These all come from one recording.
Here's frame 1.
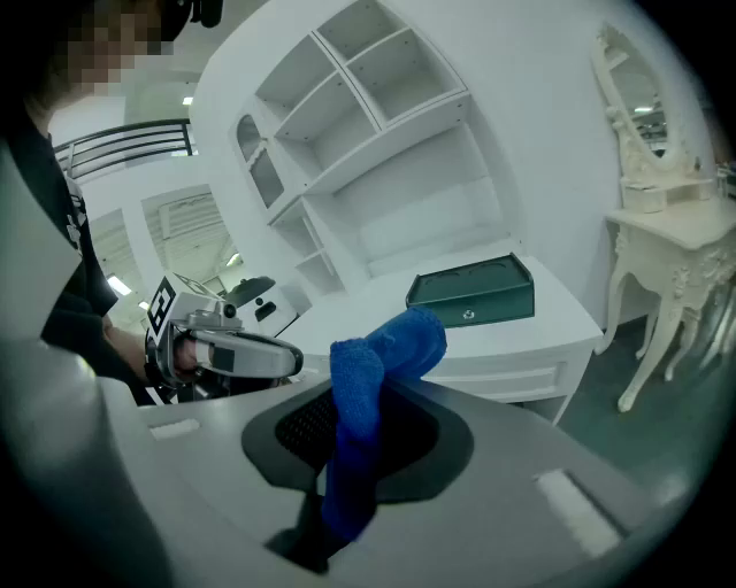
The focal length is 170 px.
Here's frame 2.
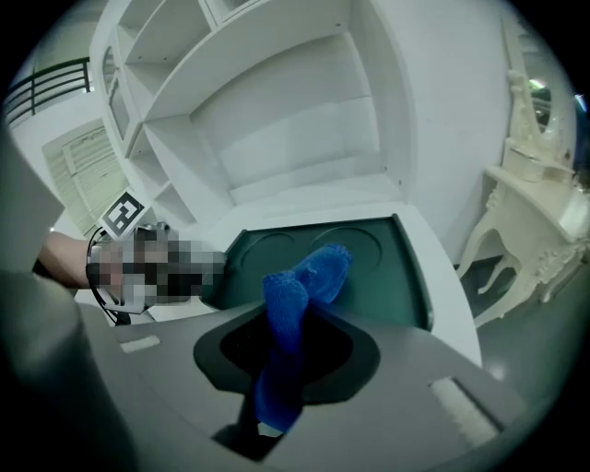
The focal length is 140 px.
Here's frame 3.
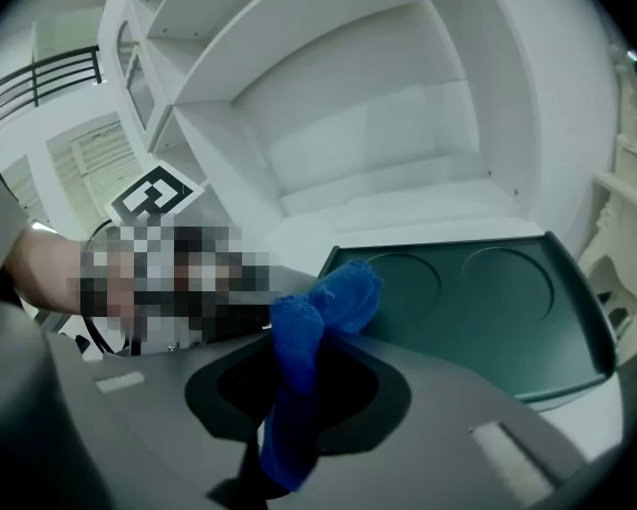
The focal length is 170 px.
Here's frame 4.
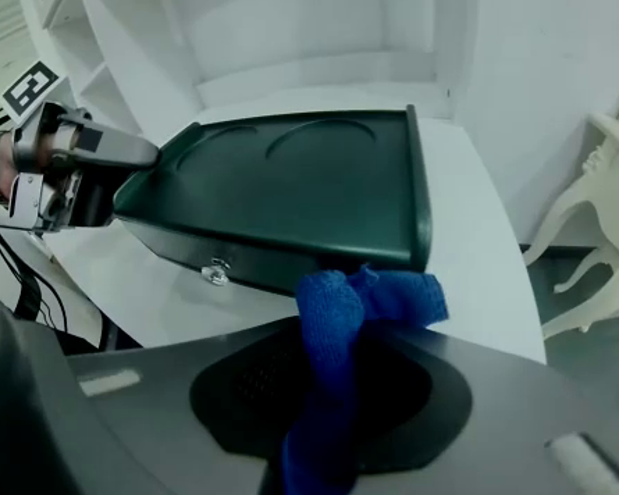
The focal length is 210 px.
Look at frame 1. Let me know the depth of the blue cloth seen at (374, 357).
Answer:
Around 8.6 cm.
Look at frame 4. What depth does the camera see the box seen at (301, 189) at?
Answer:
Close to 11.7 cm.
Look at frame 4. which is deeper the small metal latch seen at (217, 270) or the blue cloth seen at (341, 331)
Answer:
That's the small metal latch.
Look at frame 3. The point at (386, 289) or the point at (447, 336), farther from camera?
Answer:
The point at (386, 289) is farther.
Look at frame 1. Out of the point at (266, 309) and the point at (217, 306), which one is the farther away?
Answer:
It's the point at (266, 309).
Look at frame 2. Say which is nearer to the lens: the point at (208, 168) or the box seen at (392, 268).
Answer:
The box seen at (392, 268) sits closer.
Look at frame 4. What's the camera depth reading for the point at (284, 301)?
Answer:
Maybe 15.6 cm.
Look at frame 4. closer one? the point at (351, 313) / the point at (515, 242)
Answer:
The nearer one is the point at (351, 313).
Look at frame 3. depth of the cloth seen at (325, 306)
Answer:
Depth: 9.8 cm.
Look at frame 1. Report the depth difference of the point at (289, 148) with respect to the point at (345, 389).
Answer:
It's 54.5 cm deeper.
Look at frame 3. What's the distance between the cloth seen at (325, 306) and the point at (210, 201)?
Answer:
I get 72.6 cm.
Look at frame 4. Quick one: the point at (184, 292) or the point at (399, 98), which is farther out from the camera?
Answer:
The point at (399, 98) is further.
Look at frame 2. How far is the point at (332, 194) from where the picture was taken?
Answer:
39.7 cm, roughly.
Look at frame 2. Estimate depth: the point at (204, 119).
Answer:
I'd estimate 46.0 cm.
